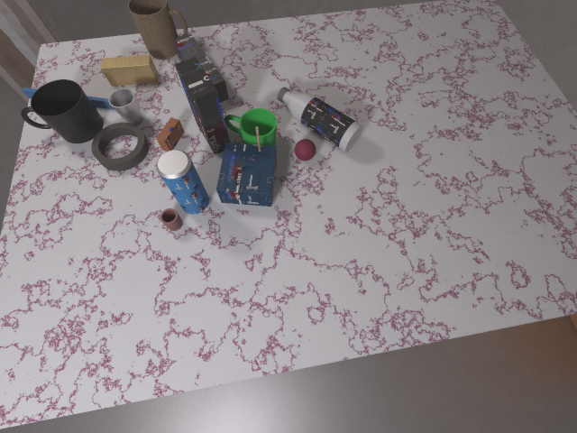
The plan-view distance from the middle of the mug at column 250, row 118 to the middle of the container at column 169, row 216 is 237 millimetres.
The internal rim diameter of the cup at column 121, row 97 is 47 millimetres.
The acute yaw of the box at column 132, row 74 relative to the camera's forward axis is 82°.
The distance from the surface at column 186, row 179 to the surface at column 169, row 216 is 117 millimetres.
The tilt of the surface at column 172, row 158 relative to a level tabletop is 0°.
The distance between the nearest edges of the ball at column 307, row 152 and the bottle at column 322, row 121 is 27 millimetres.
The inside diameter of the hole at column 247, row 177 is 48 millimetres.
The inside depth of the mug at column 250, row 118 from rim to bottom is 61 millimetres.
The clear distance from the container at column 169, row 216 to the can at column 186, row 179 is 13 millimetres.
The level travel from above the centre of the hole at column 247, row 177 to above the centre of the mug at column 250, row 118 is 114 millimetres.
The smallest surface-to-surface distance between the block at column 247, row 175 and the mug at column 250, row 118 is 6 millimetres.
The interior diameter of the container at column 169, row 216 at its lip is 24 millimetres.
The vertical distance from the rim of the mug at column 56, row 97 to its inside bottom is 77 millimetres.
